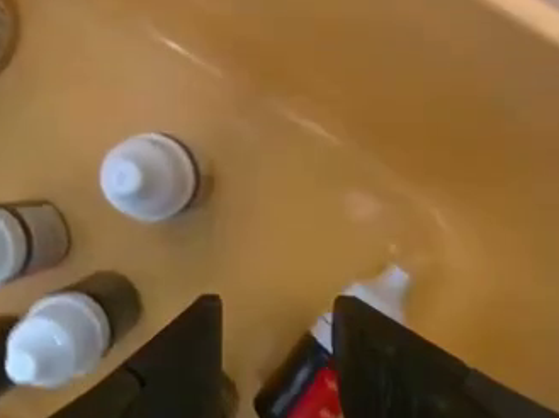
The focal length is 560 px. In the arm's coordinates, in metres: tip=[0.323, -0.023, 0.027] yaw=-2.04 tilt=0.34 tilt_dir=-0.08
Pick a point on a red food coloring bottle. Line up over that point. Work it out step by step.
Red food coloring bottle: pixel (304, 400)
Where the gripper would land: (289, 300)
Offset right in the picture ≈ 0.004 m
Offset up in the picture ≈ -0.021 m
Picture right, in the arm's axes = (cos(yaw), sin(yaw)) = (cos(-2.04), sin(-2.04)) = (-0.452, -0.892)
Picture up, in the arm's axes = (-sin(yaw), cos(yaw)) = (0.892, -0.452)
Move = offset right * picture right + offset up * picture up = 0.004 * (-0.452, -0.892) + (-0.021) * (0.892, -0.452) = (-0.021, 0.006) m
Goal = tip + move = (0.323, -0.023) + (-0.021, 0.006) = (0.302, -0.017) m
Length of the move = sqrt((-0.021)^2 + 0.006^2) = 0.022 m
Lined up before moving (within 0.02 m)? 0.022 >= 0.02, so no
